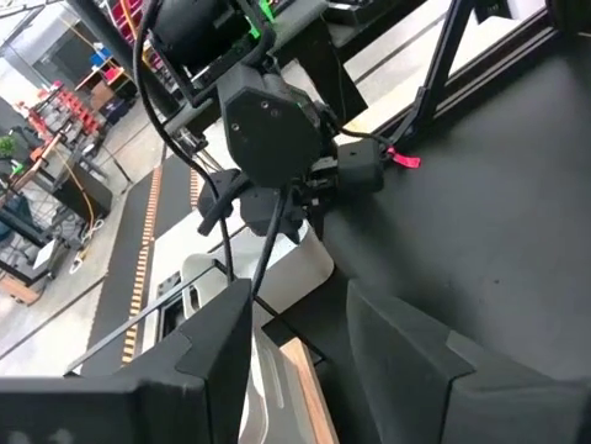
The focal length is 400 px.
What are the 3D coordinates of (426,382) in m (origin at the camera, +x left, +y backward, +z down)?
(-0.021, -0.066, 0.026)

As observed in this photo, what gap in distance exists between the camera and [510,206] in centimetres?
45.7

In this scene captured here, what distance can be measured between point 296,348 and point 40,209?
4.57 meters

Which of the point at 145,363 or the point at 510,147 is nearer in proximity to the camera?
the point at 145,363

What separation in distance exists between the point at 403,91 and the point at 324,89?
23.0 centimetres

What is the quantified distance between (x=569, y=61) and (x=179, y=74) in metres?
0.53

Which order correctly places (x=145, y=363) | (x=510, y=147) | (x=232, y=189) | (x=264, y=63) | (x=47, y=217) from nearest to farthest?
1. (x=145, y=363)
2. (x=264, y=63)
3. (x=232, y=189)
4. (x=510, y=147)
5. (x=47, y=217)

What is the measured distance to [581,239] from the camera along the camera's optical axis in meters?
0.39

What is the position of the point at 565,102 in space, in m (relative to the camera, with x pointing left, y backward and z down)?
(-0.326, -0.506, -0.144)

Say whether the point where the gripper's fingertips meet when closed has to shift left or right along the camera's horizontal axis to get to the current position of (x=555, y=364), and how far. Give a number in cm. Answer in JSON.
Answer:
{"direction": "right", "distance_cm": 21.1}

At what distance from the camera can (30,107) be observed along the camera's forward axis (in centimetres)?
409.7

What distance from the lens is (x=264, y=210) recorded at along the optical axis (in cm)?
35.3

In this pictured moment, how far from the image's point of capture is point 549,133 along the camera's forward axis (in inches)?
19.31

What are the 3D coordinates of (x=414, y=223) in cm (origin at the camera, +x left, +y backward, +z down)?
(-14.9, -51.9, 0.2)

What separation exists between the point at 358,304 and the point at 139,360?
0.05m

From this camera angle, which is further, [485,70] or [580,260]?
[485,70]

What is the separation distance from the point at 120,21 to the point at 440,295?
0.84m

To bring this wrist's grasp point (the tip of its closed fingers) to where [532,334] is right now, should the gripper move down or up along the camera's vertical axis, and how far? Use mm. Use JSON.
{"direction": "down", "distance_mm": 79}

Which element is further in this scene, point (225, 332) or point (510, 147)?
point (510, 147)

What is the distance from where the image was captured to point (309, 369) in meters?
0.42

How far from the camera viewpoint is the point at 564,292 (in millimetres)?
370

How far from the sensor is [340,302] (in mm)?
504

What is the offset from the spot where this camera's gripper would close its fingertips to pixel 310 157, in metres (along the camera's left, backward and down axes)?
(-0.008, -0.143, -0.061)

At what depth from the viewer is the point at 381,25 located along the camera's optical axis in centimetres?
89.5

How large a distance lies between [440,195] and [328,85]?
1.564 feet

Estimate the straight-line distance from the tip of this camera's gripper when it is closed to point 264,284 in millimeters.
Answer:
416

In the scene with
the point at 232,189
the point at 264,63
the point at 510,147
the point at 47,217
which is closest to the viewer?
the point at 264,63
